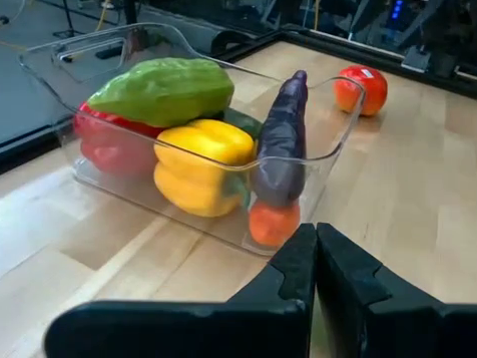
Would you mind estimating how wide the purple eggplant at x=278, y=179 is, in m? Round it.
roughly 0.04 metres
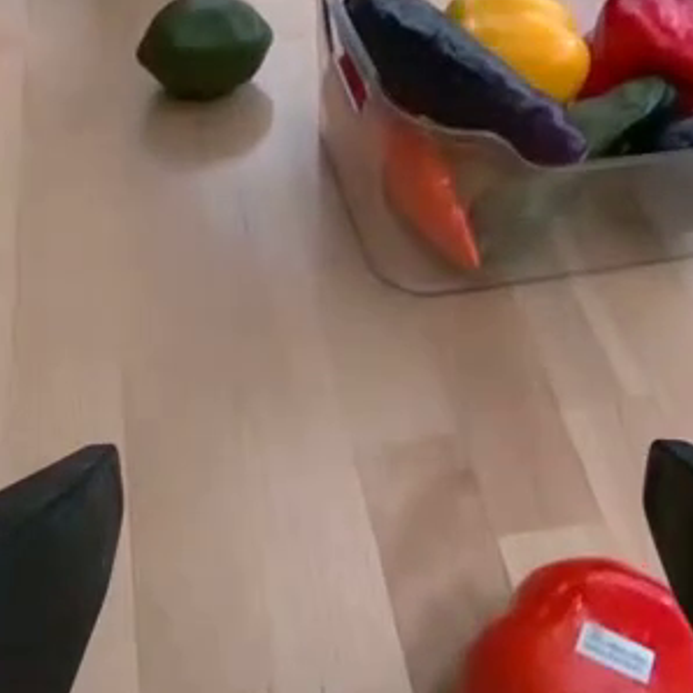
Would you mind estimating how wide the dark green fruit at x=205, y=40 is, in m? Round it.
roughly 0.06 metres
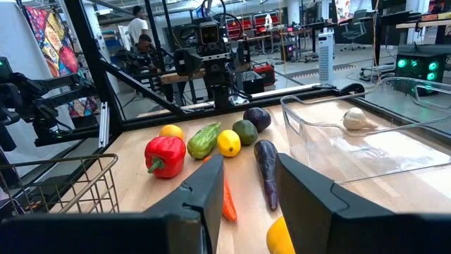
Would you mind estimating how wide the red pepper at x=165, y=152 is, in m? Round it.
roughly 0.07 metres
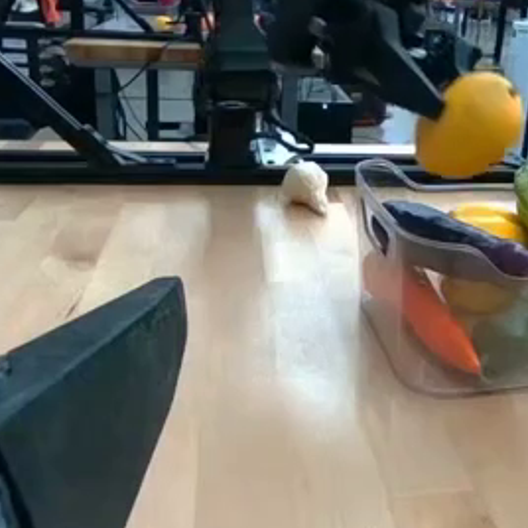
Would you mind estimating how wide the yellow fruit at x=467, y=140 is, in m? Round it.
roughly 0.05 metres
